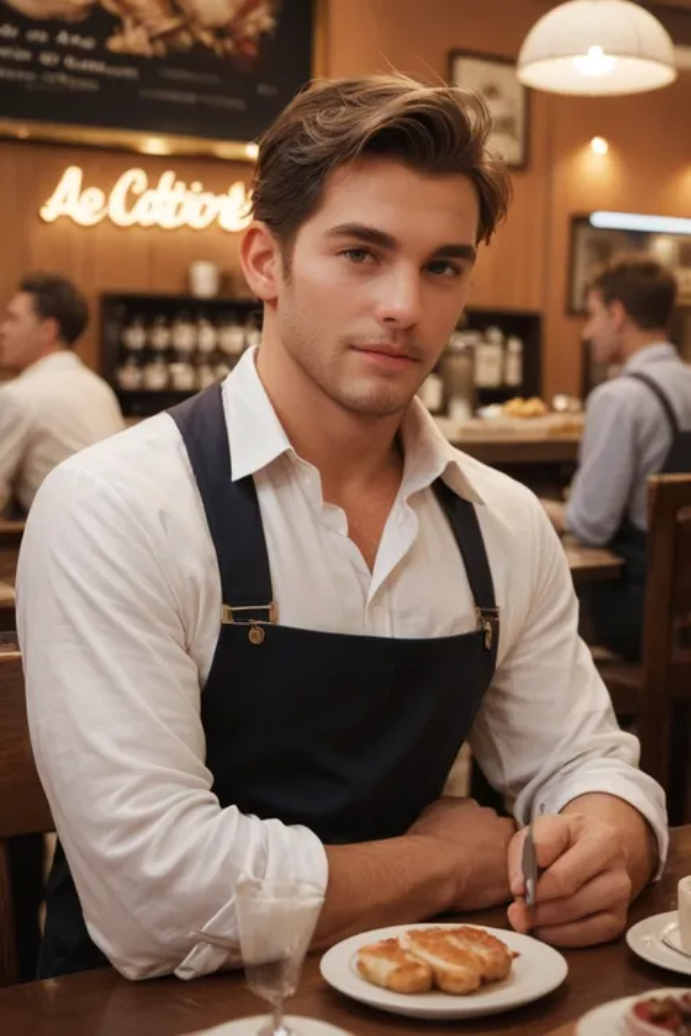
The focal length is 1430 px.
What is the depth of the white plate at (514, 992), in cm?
125.0
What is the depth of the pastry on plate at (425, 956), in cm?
125.8
